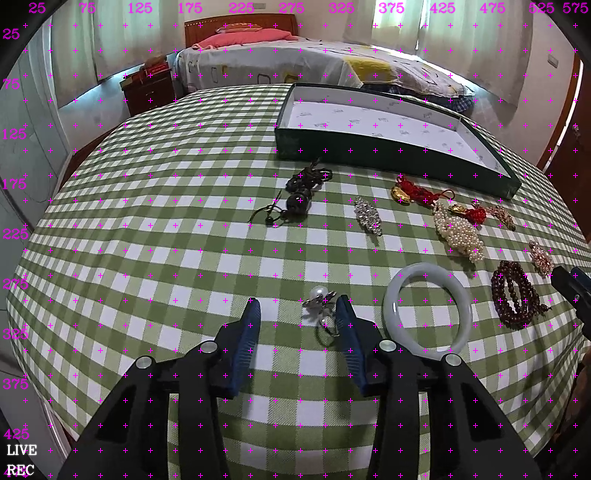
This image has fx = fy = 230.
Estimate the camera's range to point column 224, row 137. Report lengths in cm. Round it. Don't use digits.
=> twenty-five centimetres
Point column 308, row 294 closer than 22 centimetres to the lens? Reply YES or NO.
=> YES
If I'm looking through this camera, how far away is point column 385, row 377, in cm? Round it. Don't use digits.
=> six centimetres
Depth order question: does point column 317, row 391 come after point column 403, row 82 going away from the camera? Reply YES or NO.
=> NO
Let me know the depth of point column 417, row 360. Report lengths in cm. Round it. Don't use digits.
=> six centimetres
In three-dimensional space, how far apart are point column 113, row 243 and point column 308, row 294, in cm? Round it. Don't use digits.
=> seventeen centimetres
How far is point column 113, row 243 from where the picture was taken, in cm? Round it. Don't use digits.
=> fifteen centimetres
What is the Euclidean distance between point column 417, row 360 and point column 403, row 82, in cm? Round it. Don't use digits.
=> ninety-four centimetres
